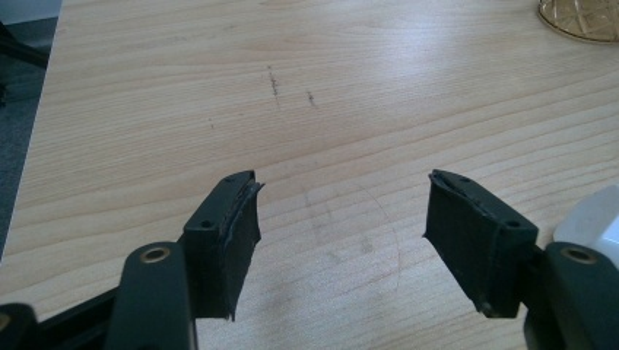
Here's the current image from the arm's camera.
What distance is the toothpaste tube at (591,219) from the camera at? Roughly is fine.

13 centimetres

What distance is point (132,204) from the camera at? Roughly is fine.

16 centimetres

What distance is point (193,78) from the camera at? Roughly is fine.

22 centimetres

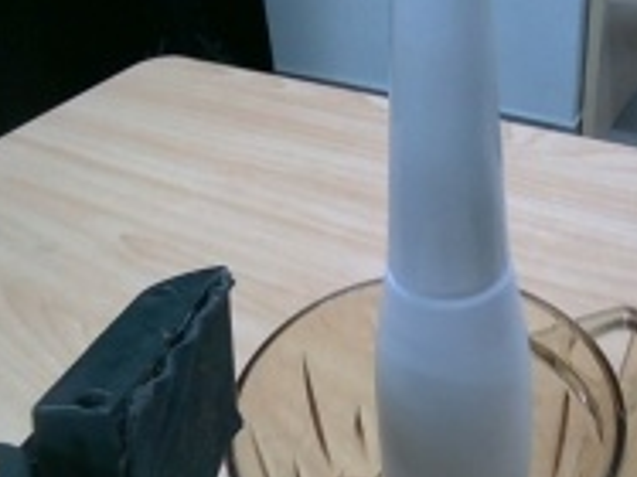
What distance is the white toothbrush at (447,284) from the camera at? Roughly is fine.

10 centimetres

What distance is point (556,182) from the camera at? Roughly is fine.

37 centimetres

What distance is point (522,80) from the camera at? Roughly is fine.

143 centimetres

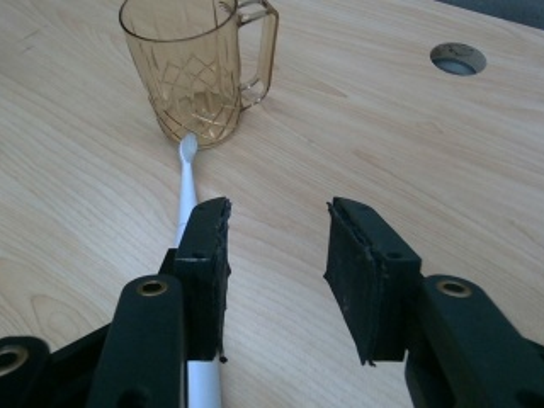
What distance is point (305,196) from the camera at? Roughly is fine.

27 centimetres

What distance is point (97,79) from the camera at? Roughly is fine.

35 centimetres

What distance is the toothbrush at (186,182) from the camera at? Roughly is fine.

28 centimetres

